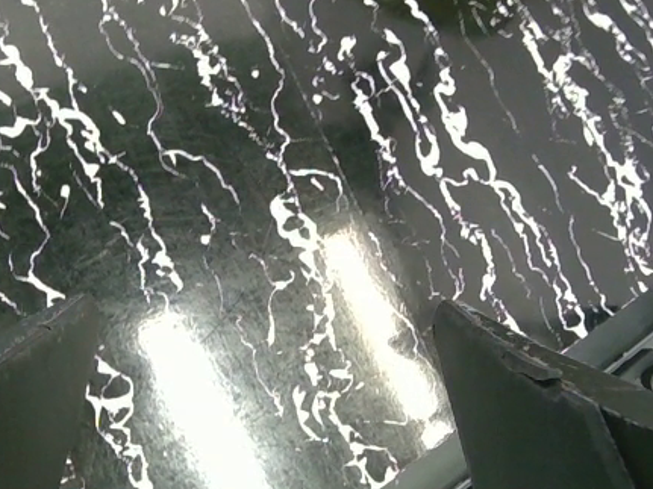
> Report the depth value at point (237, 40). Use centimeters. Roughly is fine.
41 cm
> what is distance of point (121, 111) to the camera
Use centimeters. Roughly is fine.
37 cm
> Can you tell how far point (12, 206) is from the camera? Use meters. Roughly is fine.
0.33 m
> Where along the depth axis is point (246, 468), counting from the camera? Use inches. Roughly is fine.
14 in
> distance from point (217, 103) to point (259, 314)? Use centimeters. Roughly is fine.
14 cm
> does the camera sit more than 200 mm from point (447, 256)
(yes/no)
yes
